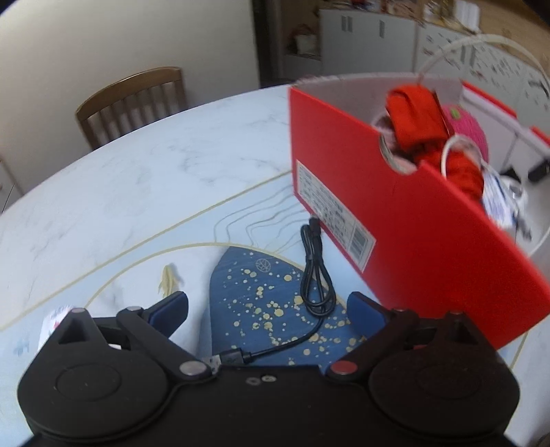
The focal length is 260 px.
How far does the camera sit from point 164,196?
0.26 m

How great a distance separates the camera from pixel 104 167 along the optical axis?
31.9 cm

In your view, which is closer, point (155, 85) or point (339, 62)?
point (155, 85)

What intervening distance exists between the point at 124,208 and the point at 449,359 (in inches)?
11.78

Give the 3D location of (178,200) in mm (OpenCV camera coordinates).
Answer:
(-96, -34, 249)

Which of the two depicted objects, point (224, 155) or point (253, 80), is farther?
point (253, 80)

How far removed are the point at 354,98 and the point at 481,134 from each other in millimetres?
138

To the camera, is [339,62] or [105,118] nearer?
[105,118]

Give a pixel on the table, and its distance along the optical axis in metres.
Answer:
[137, 178], 0.286 metres

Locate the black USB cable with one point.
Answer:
[315, 274]

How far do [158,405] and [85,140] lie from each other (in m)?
1.12

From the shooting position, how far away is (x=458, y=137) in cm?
15.6

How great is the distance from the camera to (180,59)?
0.82 m

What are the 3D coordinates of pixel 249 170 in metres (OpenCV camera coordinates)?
(-0.024, -0.069, 0.273)

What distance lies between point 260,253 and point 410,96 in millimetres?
167

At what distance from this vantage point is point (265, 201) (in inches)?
9.35

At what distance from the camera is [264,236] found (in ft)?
0.69

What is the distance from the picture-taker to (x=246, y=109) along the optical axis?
1.283 feet

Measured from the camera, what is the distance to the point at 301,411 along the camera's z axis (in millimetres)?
47
